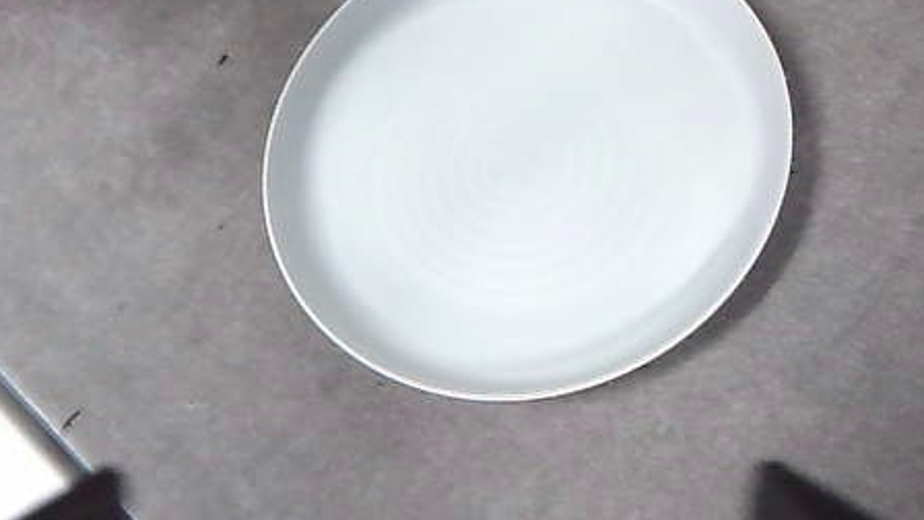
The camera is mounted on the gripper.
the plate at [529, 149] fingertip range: 22.9 centimetres
